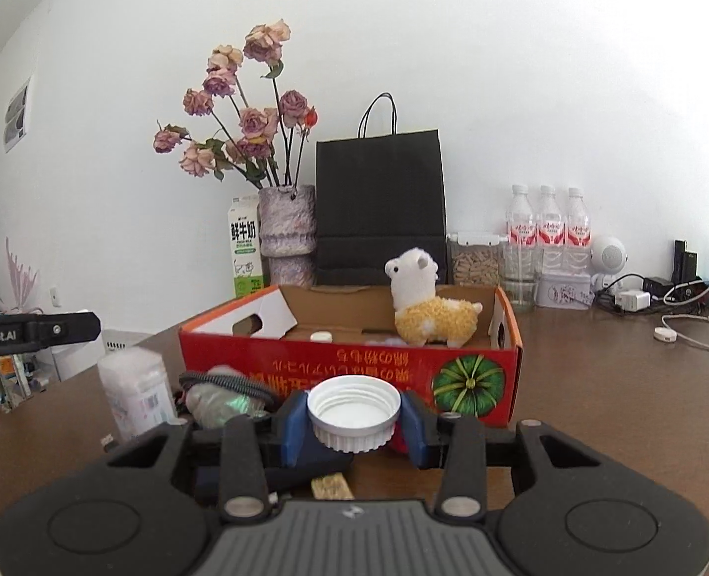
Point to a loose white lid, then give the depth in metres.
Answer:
[353, 412], 0.126 metres

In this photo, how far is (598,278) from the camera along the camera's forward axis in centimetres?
64.6

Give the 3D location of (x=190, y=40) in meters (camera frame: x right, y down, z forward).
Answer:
(-0.491, -0.757, 0.849)

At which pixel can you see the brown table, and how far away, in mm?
(600, 399), 290 mm

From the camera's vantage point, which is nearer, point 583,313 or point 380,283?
point 583,313

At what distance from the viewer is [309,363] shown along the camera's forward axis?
31.2 cm

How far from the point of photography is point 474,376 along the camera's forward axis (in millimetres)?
270

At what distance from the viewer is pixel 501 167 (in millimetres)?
711

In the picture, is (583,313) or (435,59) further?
(435,59)

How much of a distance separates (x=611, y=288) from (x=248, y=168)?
811 mm

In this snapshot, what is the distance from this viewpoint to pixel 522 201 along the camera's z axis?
67.7cm

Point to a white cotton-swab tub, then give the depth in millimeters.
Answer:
[135, 392], 229 millimeters

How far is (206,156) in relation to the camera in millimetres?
674

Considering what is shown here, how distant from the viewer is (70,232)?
3.786 feet

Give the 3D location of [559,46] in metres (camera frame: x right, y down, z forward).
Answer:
(0.457, -0.556, 0.604)

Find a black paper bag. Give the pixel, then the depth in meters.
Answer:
[378,211], 0.697 meters

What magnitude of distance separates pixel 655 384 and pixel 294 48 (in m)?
0.979

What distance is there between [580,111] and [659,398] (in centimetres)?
64.3

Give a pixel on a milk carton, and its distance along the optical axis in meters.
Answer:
(244, 251), 0.814 meters

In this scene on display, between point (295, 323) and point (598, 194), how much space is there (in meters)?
0.680

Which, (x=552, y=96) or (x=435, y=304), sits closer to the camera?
(x=435, y=304)

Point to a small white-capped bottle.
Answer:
(320, 336)

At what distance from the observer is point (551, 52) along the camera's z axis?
61.4 centimetres
